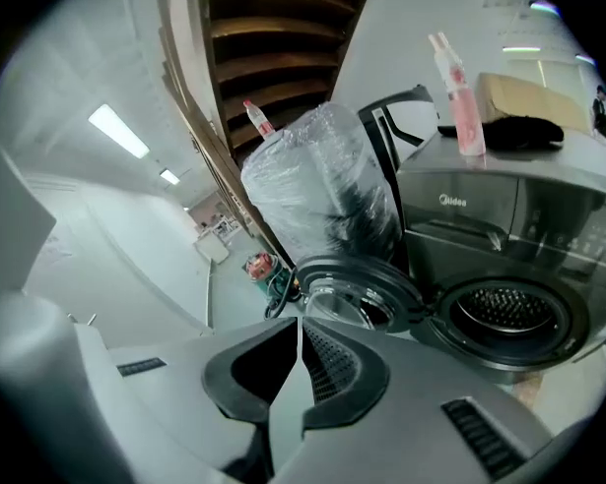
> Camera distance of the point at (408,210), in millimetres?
That's 269mm.
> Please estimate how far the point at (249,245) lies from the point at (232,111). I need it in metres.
About 2.702m.
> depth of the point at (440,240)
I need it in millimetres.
It's about 232mm away.
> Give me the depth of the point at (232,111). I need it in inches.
About 31.3in.
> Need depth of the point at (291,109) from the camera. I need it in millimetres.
Somewhere near 1180mm.
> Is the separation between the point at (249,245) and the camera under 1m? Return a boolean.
False
